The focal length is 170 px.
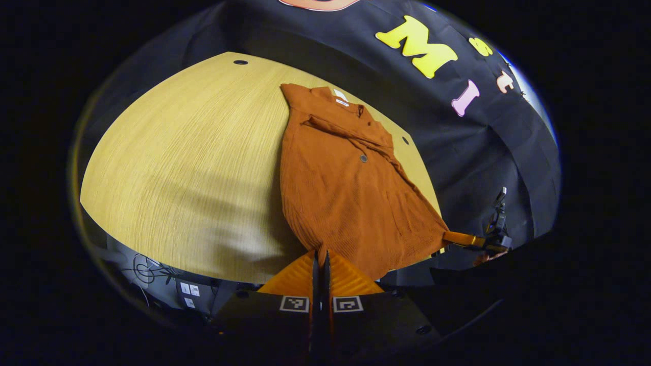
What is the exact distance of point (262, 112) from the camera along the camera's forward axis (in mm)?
308

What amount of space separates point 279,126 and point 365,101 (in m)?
0.578

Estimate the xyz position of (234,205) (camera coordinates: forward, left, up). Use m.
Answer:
(0.198, 0.126, -0.035)

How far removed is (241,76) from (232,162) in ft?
1.152

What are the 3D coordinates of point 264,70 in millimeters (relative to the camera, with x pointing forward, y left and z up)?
(408, 211, 446)

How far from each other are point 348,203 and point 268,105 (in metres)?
0.306

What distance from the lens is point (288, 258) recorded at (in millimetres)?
201

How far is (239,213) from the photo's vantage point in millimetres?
198

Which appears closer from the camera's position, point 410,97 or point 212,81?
point 212,81

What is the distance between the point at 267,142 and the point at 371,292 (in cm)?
29.1

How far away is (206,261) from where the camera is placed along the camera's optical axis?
0.139m

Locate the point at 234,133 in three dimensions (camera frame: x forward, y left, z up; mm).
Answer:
(247, 162, 100)

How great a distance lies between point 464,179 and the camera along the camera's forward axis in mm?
776

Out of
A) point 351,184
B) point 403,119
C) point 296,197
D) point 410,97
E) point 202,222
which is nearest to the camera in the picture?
point 202,222

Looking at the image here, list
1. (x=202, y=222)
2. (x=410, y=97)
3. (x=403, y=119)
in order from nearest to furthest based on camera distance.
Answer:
(x=202, y=222)
(x=410, y=97)
(x=403, y=119)

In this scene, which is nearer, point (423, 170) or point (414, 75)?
point (414, 75)

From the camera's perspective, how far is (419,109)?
26.72 inches

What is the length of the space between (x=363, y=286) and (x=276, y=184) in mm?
208

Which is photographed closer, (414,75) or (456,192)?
(414,75)

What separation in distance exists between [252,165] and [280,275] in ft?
0.653

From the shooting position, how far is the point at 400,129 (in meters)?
0.824

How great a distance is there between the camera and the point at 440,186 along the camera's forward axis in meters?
0.923

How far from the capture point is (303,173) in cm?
26.2
